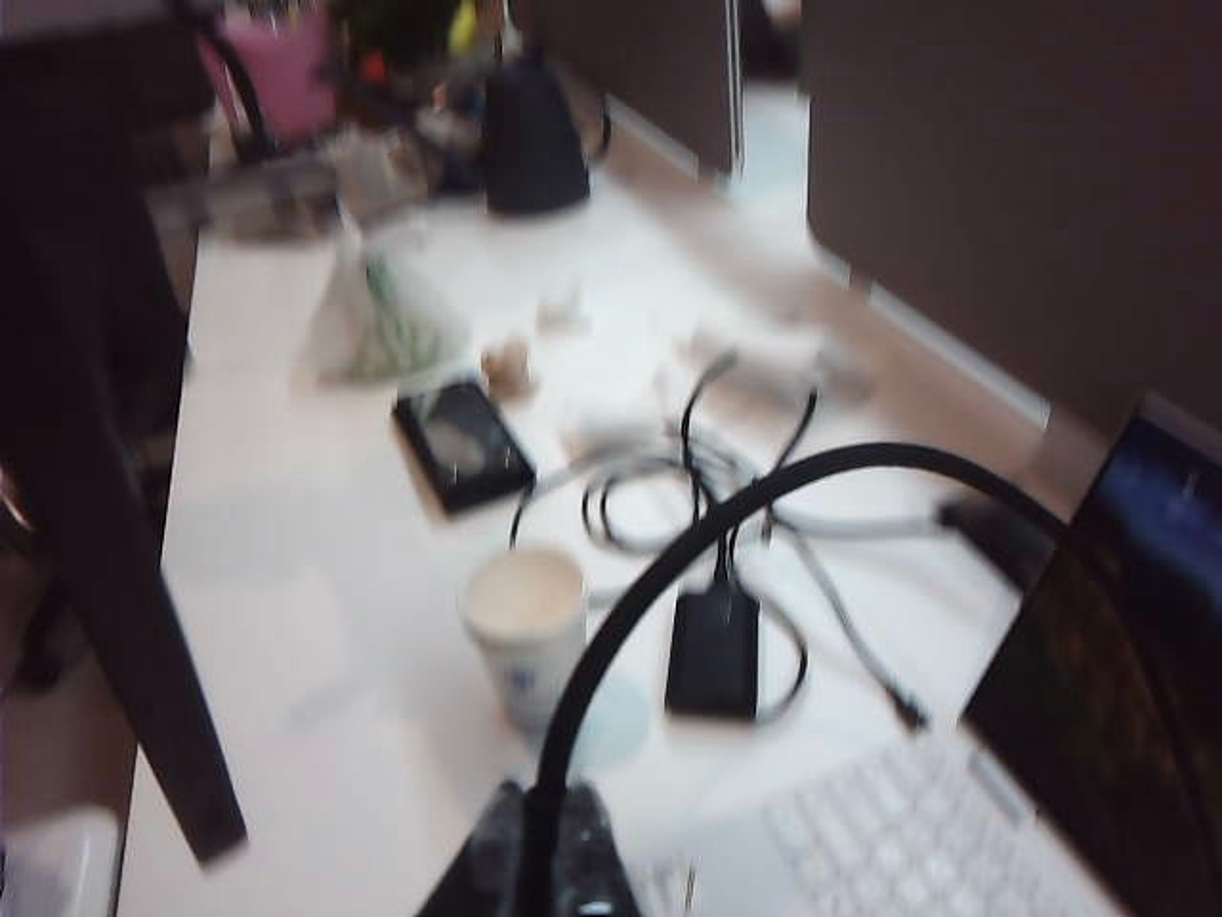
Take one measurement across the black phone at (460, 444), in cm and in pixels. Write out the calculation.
Physical span ≈ 7.8 cm
Edges: (423, 464), (503, 421)
Span in the image = √((503 - 423)² + (464 - 421)²) = 91 px
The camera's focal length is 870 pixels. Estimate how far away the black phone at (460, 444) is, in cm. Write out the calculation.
Depth = focal length · physical span / span in the image = 870 · 7.8 / 91 = 74.6 cm
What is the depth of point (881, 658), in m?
0.54
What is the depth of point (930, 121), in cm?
72.8
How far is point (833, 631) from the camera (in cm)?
56.3
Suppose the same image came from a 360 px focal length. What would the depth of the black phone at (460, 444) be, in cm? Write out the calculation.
Depth = focal length · physical span / span in the image = 360 · 7.8 / 91 = 30.9 cm
